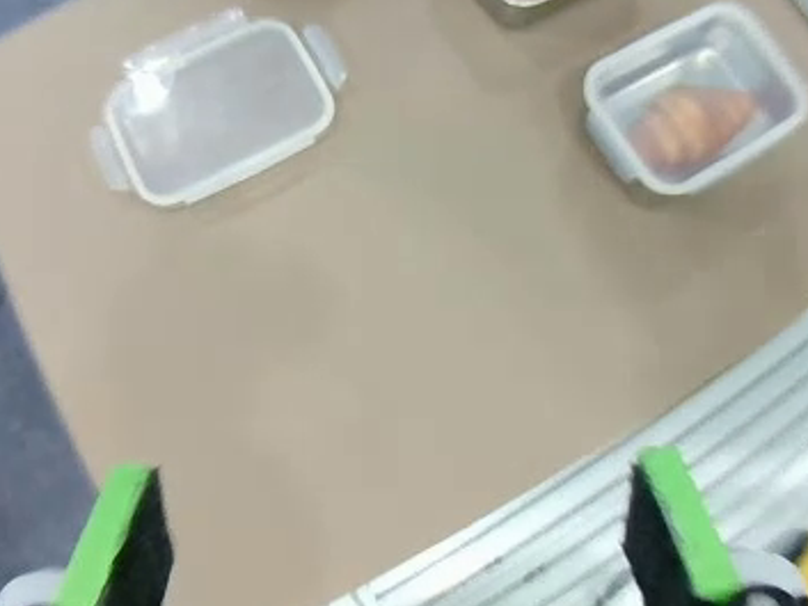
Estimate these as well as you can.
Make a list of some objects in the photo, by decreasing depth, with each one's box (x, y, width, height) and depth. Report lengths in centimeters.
- clear plastic container lid: [94, 11, 252, 197]; 70.6 cm
- croissant: [629, 87, 129, 89]; 67.4 cm

